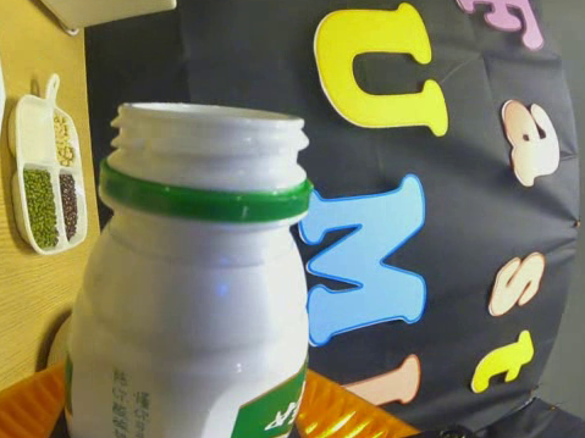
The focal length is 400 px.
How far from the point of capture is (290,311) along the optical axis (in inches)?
3.29

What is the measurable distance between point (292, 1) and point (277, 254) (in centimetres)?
72.0

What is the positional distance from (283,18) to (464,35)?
42.4 cm

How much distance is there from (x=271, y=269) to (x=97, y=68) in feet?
2.164

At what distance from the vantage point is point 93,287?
0.243 ft

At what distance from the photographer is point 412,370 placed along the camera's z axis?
0.855 meters

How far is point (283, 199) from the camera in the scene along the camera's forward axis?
7.5cm

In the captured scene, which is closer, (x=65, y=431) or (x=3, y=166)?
(x=65, y=431)

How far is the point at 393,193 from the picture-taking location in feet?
2.467

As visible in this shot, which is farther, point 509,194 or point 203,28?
point 509,194

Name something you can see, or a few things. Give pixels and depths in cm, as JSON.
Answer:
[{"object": "small divided dish", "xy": [49, 176], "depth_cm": 30.7}, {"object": "bottle", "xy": [188, 320], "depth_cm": 7.0}]

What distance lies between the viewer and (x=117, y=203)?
0.070 metres

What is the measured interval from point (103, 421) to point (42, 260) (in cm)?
29.6

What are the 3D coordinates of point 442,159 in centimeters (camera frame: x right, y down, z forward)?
(31.2, -13.1, 77.1)

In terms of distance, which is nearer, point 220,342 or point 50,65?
point 220,342

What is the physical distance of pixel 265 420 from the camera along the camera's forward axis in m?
0.082

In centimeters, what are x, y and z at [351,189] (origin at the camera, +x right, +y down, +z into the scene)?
(10.9, -5.9, 72.7)

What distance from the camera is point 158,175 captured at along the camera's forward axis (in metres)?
0.068
